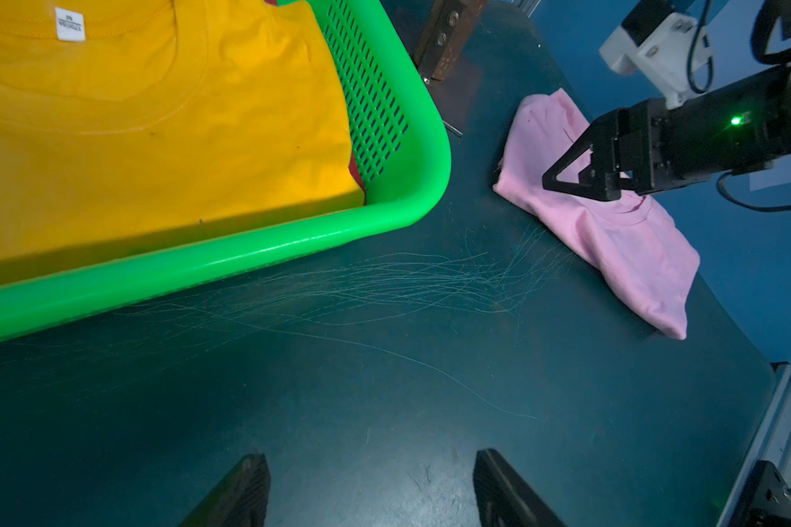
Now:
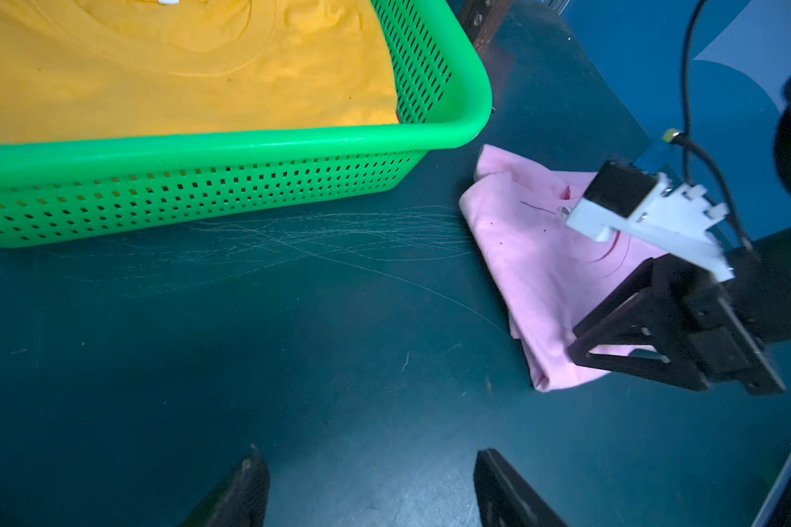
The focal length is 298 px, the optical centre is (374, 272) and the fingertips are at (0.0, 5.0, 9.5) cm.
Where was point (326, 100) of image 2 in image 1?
[270, 153]
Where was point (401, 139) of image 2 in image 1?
[351, 230]
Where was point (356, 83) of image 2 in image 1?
[305, 128]
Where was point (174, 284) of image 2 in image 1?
[96, 387]
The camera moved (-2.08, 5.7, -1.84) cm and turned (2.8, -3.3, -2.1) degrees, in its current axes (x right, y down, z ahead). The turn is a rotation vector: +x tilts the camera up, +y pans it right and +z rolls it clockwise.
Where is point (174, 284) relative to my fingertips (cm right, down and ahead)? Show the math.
Same point in image 1: (96, 387)
Lens distortion: small
Without the rotation = (96, 387) rotated by (-2.8, 3.3, 2.1) degrees = (118, 388)
Shift in y = 388 - 284 = 104 px
Pixels from centre = 388 - 272 = 116 px
Depth = (focal length * move down - pixels from centre * move ahead) / shift = (298 * 5.7 - 116 * (-1.84)) / 104 = (1698.6 - (-213.44)) / 104 = 1912.04 / 104 = 18.4 cm
Right of the camera = (x - centre x) * depth / focal length = (174 - 374) * 18.4 / 298 = -12.3 cm
Down from the camera = (y - centre y) * depth / focal length = (284 - 272) * 18.4 / 298 = 0.7 cm
Offset = (right, down, depth) - fingertips = (-12.3, 0.7, 18.4) - (0.0, 5.0, 9.5) = (-12.3, -4.3, 8.9) cm
If I closed now, would that point be between the fingertips? no
